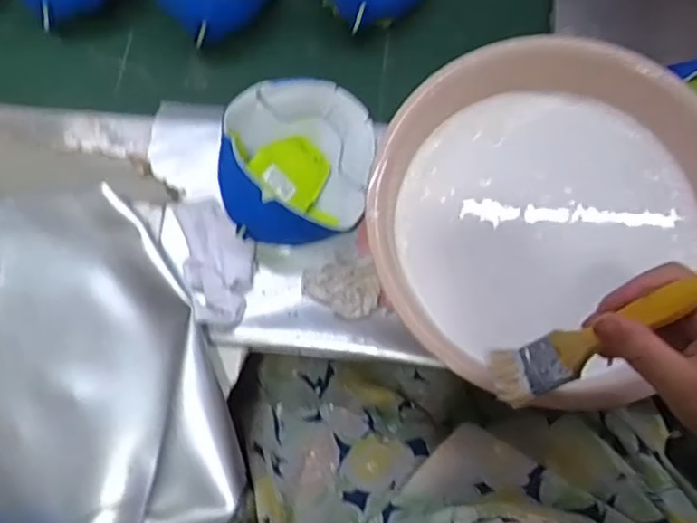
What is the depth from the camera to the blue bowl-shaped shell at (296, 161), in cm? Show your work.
Edges: (296, 78), (296, 245)
Physical size across the view ≈ 16.2 cm
Apparent size = 245 - 78 = 167 px
Focal length ≈ 600 px
Distance = focal length · physical size / apparent size = 600 · 16.2 / 167 = 58.2 cm
